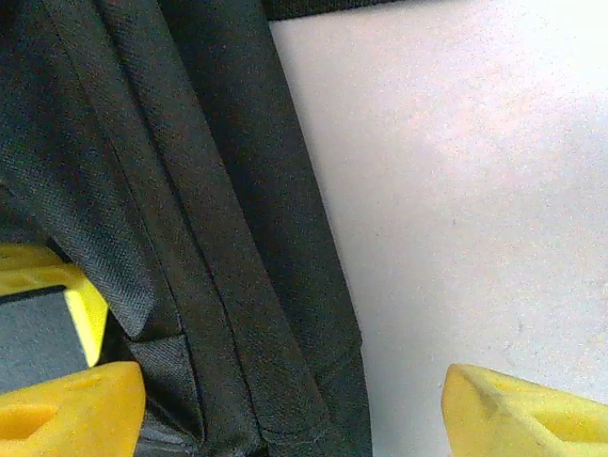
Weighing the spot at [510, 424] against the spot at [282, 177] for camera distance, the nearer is the spot at [510, 424].
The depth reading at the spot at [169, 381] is 13.6 cm.
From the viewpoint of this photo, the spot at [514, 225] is 13.6 cm away.
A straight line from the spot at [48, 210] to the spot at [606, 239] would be 17.3 cm long.
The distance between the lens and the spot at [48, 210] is 13.5 cm.
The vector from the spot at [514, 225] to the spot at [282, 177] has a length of 7.8 cm.
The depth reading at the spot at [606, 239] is 12.3 cm.
